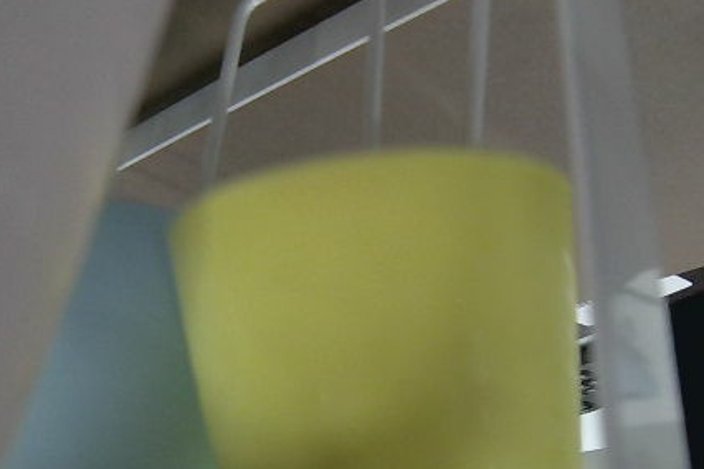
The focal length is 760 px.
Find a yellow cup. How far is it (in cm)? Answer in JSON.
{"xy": [377, 301], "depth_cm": 10.4}
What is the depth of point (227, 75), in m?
0.219
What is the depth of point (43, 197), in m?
0.130
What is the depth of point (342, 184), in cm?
10.5
